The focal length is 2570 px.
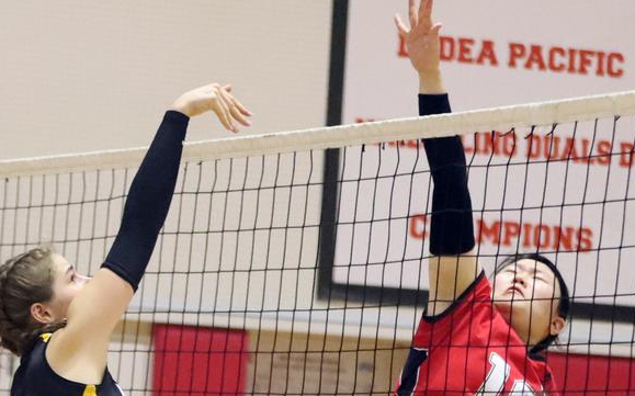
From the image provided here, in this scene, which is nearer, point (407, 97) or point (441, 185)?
point (441, 185)

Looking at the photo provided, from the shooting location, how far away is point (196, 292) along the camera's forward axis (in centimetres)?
1350

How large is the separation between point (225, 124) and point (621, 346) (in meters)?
8.29

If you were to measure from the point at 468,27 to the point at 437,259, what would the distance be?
7.99m

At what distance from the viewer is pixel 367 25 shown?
45.8ft

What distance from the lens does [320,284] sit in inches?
533

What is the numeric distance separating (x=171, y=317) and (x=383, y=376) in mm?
1137

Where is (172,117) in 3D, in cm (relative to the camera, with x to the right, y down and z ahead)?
(-31, -17, 550)

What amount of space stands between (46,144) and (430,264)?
742 centimetres

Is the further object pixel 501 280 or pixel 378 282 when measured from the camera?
pixel 378 282

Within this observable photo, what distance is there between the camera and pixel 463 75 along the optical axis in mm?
14074

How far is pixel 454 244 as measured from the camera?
6.19 metres

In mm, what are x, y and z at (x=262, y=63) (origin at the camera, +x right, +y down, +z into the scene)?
(-295, -726, 13850)

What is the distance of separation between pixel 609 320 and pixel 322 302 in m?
1.53

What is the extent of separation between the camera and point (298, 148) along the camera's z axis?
296 inches

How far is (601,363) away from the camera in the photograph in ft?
44.7

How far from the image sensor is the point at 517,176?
14240mm

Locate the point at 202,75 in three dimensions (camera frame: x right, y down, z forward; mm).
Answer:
(-617, -658, 13778)

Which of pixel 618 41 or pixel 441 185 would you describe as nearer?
pixel 441 185

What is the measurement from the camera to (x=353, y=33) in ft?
45.8

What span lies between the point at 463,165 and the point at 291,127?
739 centimetres
